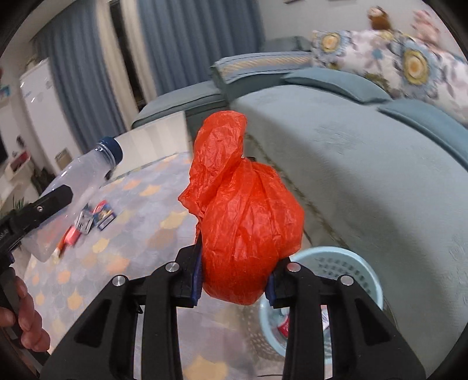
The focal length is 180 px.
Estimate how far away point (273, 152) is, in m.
0.705
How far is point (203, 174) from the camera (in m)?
0.114
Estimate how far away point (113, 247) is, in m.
0.296
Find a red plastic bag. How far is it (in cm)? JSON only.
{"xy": [251, 222], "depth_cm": 8.5}
